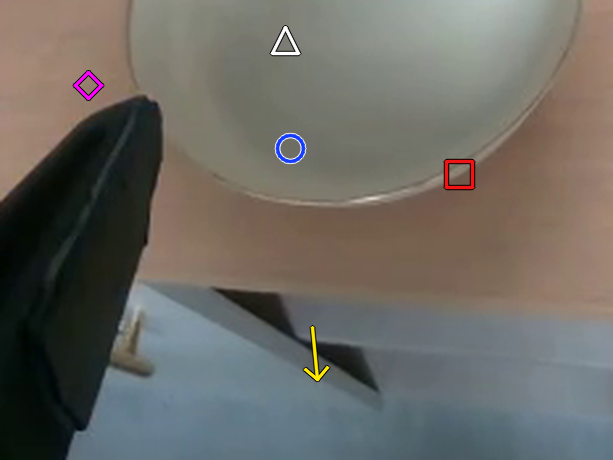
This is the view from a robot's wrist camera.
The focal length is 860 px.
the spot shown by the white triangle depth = 27.9 centimeters
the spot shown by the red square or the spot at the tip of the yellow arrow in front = the spot shown by the red square
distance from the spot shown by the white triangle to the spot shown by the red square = 7.5 centimeters
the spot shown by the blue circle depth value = 26.3 centimeters
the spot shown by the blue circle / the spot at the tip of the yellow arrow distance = 48.3 centimeters
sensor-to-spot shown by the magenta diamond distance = 29.2 centimeters
